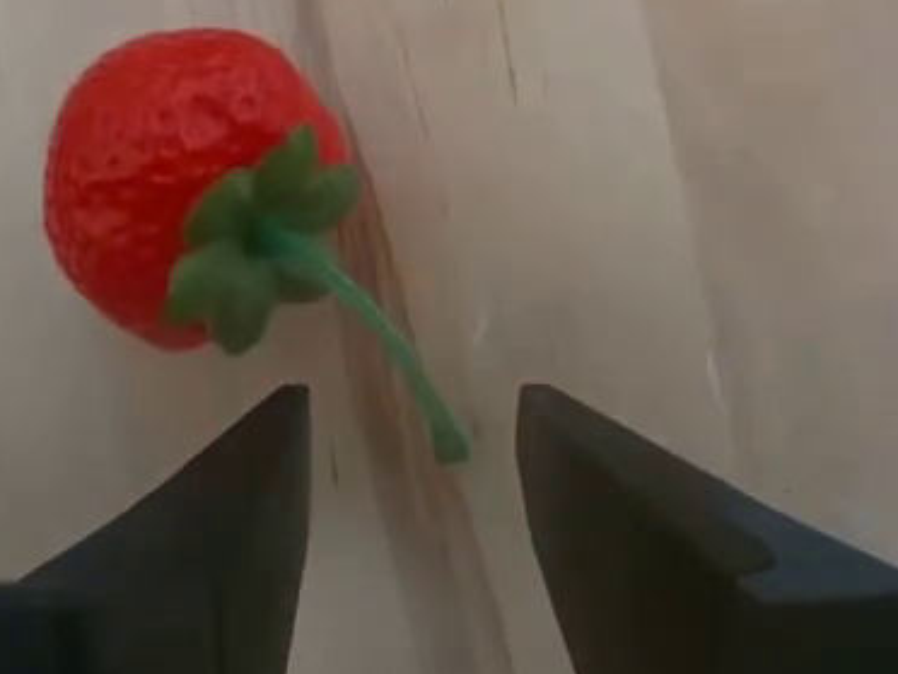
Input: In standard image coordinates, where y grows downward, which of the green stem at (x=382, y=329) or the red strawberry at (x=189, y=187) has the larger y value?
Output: the green stem
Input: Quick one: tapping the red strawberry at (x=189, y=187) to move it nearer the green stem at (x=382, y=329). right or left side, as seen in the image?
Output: left
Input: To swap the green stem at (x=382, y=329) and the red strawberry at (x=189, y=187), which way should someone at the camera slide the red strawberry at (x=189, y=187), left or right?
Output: right
